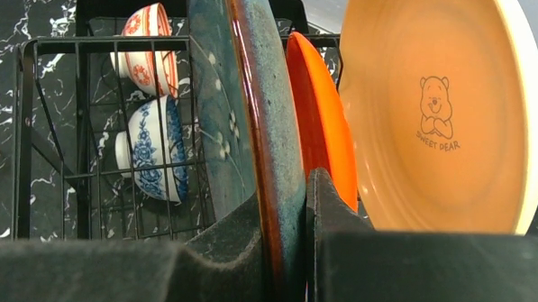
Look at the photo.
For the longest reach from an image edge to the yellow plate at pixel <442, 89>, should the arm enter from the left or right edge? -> left
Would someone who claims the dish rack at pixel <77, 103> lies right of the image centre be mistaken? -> yes
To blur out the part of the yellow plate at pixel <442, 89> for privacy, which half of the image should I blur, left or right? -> right
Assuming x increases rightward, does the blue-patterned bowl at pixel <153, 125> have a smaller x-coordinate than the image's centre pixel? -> yes
